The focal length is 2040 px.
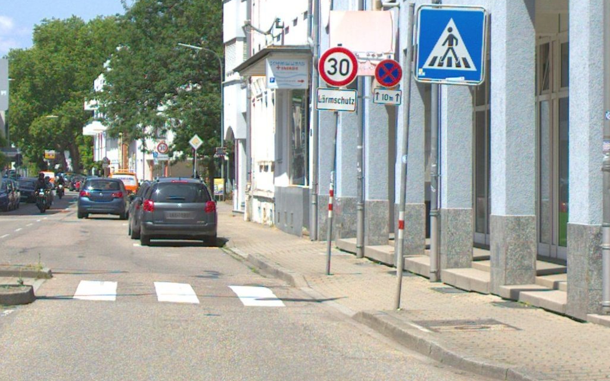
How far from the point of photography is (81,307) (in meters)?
23.6

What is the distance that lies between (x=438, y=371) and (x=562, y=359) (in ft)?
3.29

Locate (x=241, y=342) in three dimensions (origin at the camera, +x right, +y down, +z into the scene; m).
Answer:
(-0.60, 1.42, 19.19)

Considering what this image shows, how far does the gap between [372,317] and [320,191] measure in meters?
22.4

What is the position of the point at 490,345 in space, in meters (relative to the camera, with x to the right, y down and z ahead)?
(1.60, 1.33, 17.72)

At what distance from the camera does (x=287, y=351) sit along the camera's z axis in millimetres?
18189

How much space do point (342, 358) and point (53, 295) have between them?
8347 mm

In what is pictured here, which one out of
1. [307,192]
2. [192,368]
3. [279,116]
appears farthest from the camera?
[279,116]

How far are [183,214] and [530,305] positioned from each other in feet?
72.2

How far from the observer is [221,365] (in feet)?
54.5

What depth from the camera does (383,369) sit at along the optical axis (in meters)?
16.7

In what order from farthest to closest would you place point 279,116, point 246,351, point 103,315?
point 279,116 > point 103,315 > point 246,351

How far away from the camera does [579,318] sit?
20.5 metres

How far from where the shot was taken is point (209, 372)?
1606 centimetres

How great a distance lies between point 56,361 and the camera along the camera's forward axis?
1673 cm

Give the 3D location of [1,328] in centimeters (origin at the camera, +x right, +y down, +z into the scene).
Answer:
(-301, 136, 2019)

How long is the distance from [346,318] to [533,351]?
243 inches

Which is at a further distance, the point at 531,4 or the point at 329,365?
the point at 531,4

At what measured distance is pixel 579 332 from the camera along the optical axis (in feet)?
62.8

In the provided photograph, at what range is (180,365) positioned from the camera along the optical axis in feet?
54.2

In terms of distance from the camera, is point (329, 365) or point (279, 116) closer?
point (329, 365)

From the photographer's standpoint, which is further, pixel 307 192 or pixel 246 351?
pixel 307 192

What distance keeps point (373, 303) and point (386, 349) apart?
7094 mm
